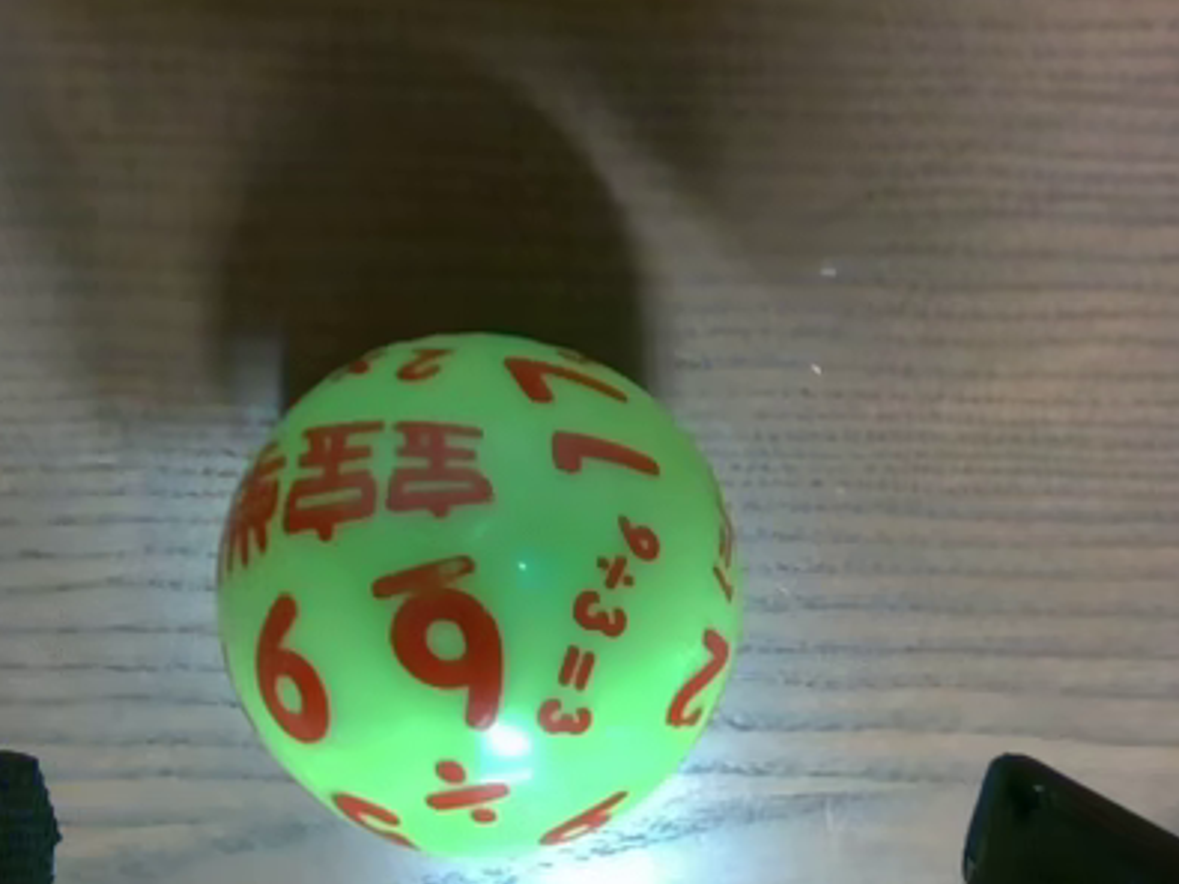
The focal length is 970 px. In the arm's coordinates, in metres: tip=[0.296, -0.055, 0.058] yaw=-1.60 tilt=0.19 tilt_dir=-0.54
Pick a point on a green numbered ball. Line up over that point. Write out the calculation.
Green numbered ball: pixel (485, 598)
Going straight down, the gripper lands at: (481, 776)
Offset right in the image ≈ 0.000 m
Offset up in the image ≈ 0.019 m
Image right, in the arm's axes = (cos(yaw), sin(yaw)) = (cos(-1.60), sin(-1.60)) = (-0.029, -1.000)
Image up, in the arm's axes = (-sin(yaw), cos(yaw)) = (1.000, -0.029)
Move = offset right × image right + offset up × image up = 0.000 × (-0.029, -1.000) + 0.019 × (1.000, -0.029) = (0.019, -0.001) m
Goal = tip + move = (0.296, -0.055) + (0.019, -0.001) = (0.315, -0.056) m
Distance to move = √(0.019² + (-0.001)²) = 0.019 m
Lined up already (within 0.02 m)? 0.019 < 0.02, so yes
